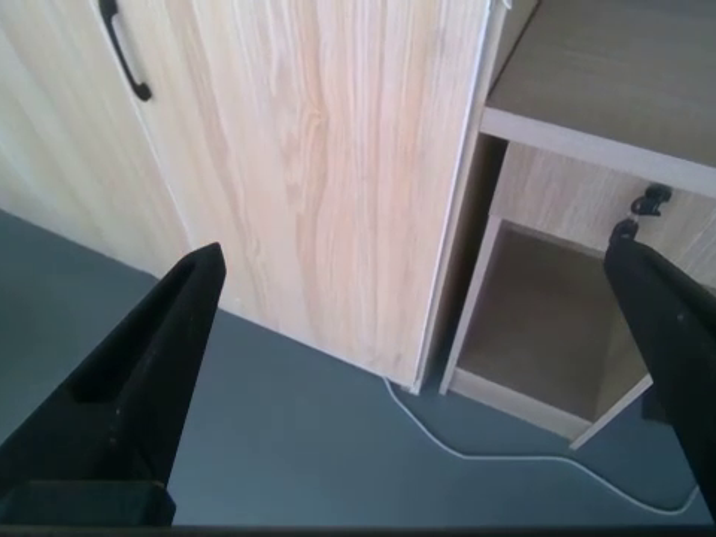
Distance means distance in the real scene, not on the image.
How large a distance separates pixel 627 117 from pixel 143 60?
0.506 m

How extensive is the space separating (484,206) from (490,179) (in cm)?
4.8

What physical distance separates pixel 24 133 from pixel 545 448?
1085 mm

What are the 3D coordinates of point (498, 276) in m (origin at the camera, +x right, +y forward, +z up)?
(0.297, 1.016, -0.019)

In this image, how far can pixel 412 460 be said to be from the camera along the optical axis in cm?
92.6

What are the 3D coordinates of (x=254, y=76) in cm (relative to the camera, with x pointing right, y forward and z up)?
(-10.6, 51.0, 19.8)

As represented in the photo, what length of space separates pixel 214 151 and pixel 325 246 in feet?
0.626

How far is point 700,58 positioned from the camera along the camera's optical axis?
489 mm

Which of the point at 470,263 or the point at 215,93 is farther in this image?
the point at 470,263

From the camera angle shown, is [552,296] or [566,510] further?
[552,296]

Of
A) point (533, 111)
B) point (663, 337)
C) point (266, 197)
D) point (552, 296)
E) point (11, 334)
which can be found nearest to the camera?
point (663, 337)

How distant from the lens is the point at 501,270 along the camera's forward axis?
3.359 feet

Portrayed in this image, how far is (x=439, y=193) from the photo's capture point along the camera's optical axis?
527 millimetres

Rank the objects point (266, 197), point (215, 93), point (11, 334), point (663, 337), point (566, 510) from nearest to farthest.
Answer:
1. point (663, 337)
2. point (215, 93)
3. point (266, 197)
4. point (566, 510)
5. point (11, 334)

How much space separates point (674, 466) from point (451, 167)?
810 millimetres

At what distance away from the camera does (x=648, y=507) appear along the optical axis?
2.837ft

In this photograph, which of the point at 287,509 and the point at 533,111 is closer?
the point at 533,111

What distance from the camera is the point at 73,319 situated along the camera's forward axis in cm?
117.5

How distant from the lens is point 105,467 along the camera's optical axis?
7.3 centimetres

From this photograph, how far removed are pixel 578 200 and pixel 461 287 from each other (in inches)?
11.73

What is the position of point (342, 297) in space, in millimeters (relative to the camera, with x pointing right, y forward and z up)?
(-23, 766, -47)

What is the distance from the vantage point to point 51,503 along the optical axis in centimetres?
6.4

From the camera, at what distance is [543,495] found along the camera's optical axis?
0.884m
